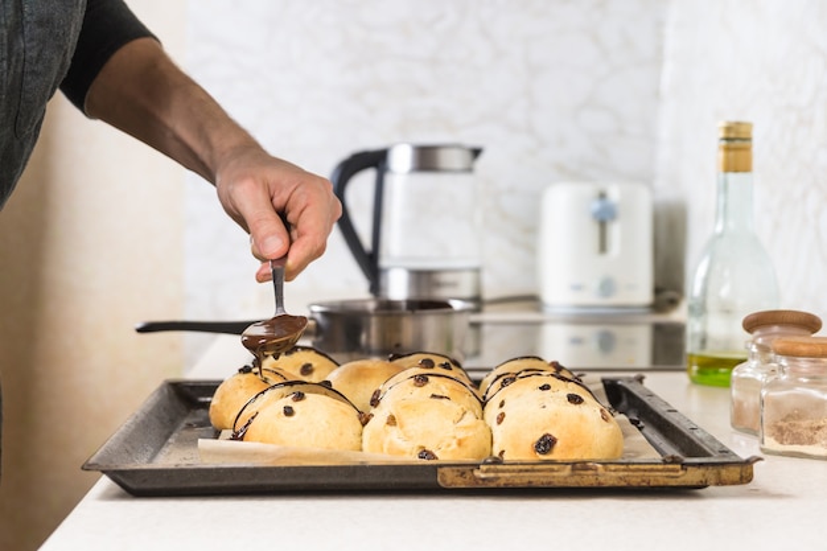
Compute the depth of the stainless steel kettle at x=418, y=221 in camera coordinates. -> 247.3 cm.
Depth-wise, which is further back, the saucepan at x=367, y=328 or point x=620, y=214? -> Point x=620, y=214.
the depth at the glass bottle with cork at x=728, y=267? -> 161.6 cm.
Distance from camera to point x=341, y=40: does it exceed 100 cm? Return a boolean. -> True
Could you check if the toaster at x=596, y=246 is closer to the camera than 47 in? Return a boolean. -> False
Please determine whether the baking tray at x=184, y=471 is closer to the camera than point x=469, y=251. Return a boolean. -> True
